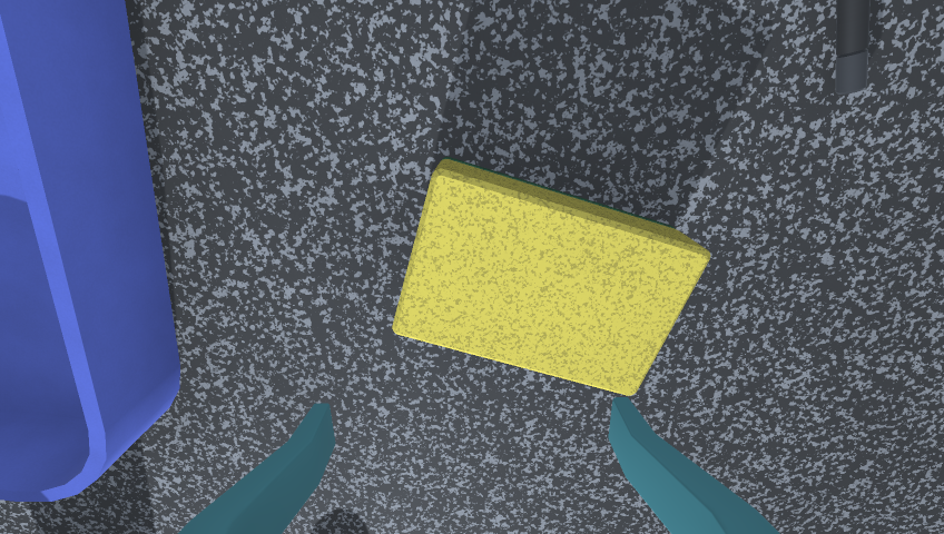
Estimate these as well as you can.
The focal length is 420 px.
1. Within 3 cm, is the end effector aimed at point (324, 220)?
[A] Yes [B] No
[B]
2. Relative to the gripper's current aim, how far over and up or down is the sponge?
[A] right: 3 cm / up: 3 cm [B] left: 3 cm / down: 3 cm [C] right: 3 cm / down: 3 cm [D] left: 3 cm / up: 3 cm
[A]
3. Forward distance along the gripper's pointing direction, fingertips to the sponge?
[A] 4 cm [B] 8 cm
[A]
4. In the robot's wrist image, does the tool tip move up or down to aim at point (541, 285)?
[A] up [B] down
[A]
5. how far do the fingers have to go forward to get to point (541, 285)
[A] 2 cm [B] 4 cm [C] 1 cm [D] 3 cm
[B]
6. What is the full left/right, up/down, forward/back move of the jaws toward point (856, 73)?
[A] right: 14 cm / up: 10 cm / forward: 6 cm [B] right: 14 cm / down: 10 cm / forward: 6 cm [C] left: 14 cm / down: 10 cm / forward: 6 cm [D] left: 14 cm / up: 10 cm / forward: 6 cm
[A]
